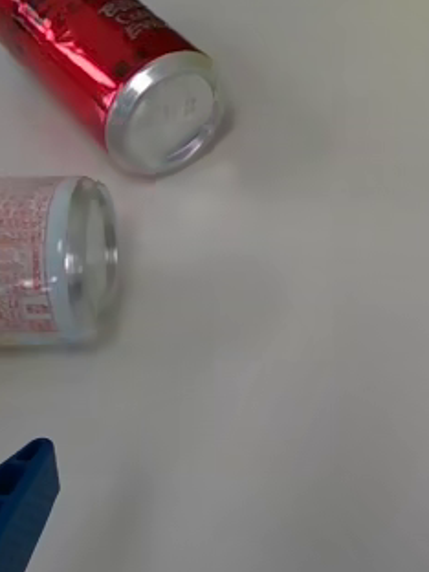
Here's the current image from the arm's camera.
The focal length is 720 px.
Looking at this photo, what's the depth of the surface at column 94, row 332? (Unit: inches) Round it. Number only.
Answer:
10
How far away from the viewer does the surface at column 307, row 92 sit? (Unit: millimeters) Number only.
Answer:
307
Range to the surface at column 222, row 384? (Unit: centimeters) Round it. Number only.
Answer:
24
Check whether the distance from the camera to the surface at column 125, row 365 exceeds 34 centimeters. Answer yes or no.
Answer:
no
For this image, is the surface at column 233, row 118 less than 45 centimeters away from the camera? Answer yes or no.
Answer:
yes
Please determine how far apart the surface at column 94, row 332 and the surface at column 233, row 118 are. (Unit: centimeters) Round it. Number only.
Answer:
11
